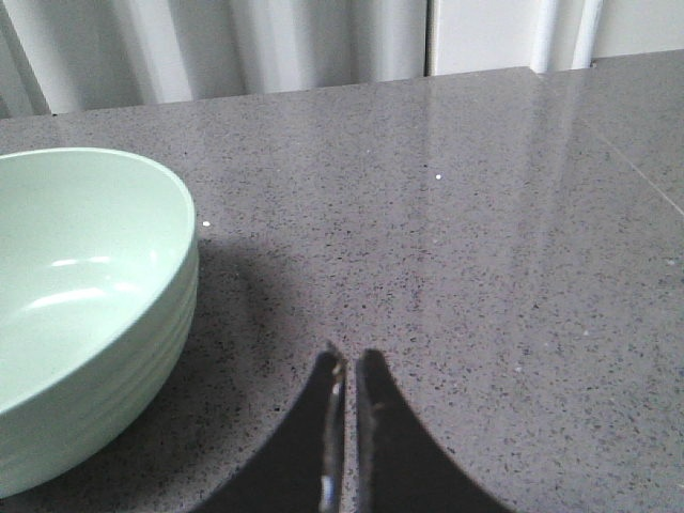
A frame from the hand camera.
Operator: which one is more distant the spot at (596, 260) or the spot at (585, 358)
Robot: Comparing how far the spot at (596, 260) and the spot at (585, 358) are from the camera, the farther is the spot at (596, 260).
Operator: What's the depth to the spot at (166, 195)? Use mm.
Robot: Relative to the camera, the spot at (166, 195) sits at a depth of 279 millimetres.
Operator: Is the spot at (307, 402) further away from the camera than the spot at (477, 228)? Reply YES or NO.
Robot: NO.
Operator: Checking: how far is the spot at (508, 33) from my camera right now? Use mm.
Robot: From where the picture was taken, the spot at (508, 33) is about 588 millimetres away.
